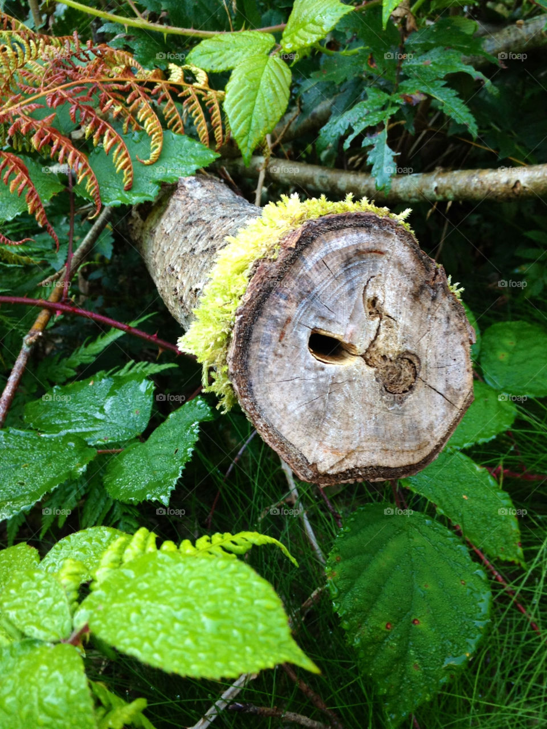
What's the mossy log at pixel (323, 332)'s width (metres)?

Looks like 0.098 m.

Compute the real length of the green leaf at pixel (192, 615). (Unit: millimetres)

around 64 mm

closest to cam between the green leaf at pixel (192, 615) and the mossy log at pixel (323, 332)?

The green leaf, I think.

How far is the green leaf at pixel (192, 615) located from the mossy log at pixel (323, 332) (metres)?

Looks like 0.123 m.

